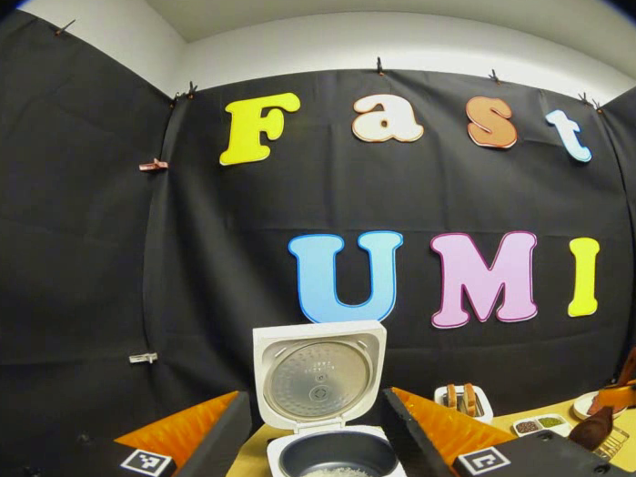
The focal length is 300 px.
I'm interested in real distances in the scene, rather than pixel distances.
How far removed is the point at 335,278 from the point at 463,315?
15.67 inches

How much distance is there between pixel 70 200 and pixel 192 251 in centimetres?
44.6

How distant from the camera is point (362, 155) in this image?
87.8 centimetres

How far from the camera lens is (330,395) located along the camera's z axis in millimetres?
468

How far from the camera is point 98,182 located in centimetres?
69.8

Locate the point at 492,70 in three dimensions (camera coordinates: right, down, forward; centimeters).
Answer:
(74.0, -82.6, 86.9)

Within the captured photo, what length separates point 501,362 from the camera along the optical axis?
678 millimetres

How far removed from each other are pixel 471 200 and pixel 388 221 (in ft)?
0.913

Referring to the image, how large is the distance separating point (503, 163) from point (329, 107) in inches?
24.83

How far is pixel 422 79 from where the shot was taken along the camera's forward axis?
35.45 inches

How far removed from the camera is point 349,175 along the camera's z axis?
0.869 meters

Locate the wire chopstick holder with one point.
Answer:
(612, 443)

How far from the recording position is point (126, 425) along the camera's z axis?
1.874ft

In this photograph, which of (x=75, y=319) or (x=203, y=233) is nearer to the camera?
(x=75, y=319)

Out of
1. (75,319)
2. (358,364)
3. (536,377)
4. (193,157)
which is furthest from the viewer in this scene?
(193,157)

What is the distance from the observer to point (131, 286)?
0.778 m

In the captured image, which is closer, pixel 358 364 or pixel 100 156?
pixel 358 364

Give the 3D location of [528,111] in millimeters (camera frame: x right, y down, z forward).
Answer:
(819, -582, 812)

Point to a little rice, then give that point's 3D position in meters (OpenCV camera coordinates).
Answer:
[337,476], at (0.042, 0.507, 0.372)
